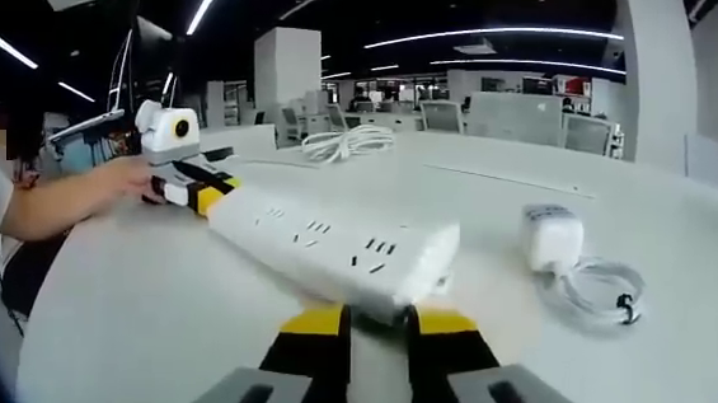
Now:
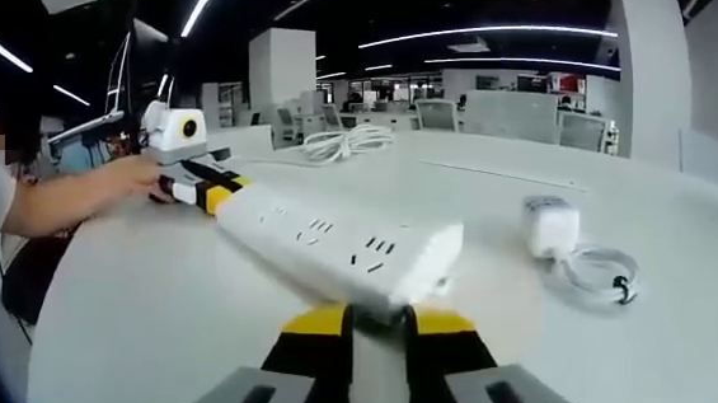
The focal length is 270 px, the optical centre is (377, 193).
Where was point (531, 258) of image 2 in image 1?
[531, 272]
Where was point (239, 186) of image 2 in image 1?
[231, 187]
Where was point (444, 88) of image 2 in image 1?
[449, 89]
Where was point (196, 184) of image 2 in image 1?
[187, 185]
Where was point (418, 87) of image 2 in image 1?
[424, 88]
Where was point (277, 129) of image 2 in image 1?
[281, 128]
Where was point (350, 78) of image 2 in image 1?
[355, 78]
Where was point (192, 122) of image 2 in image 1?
[184, 122]
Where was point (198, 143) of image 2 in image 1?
[191, 143]
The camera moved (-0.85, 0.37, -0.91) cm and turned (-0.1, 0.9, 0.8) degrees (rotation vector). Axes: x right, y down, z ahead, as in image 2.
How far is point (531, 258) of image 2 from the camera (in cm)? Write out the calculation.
Same point in image 1: (531, 272)
Lens distortion: too large to triangulate
Depth by eye ≈ 16.7 cm
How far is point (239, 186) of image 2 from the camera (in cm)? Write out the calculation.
Same point in image 1: (231, 187)
Lens distortion: too large to triangulate
Depth by eye ≈ 26.6 cm
